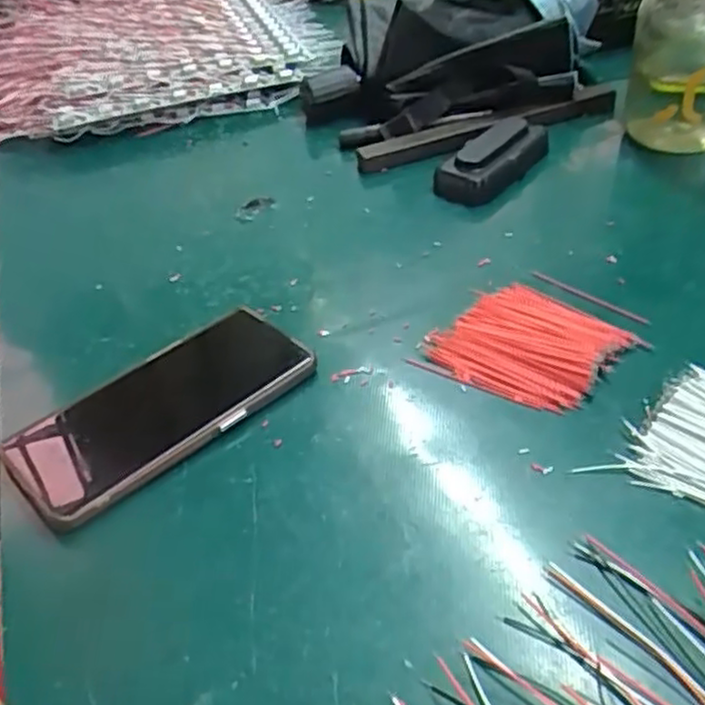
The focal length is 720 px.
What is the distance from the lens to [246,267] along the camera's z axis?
504mm

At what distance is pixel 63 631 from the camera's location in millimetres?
308

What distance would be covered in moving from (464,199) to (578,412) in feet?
0.72

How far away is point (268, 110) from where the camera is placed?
702 mm

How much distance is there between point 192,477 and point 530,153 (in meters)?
0.36

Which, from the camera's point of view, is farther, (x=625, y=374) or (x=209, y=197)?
(x=209, y=197)

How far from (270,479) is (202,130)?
0.44 metres

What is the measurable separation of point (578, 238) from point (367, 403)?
0.20m

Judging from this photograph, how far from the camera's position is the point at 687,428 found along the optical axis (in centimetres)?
35.0

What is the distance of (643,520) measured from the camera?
1.056ft

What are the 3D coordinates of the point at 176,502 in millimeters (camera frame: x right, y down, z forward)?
(-87, 74, 358)

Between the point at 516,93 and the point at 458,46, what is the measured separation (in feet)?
0.20

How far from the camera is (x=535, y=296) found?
0.44 meters

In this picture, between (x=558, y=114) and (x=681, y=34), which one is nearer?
(x=681, y=34)

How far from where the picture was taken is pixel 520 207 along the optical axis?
1.718 ft

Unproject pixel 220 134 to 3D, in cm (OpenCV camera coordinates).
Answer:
(-12.5, -20.7, 68.9)

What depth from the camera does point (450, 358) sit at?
1.360ft

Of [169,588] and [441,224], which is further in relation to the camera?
[441,224]

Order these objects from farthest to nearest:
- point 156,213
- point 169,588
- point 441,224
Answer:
point 156,213 > point 441,224 > point 169,588

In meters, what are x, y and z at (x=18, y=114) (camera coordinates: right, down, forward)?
(-0.313, -0.223, 0.685)

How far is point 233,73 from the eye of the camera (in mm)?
697

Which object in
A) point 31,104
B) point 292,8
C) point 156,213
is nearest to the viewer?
point 156,213

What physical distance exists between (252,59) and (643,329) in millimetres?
477
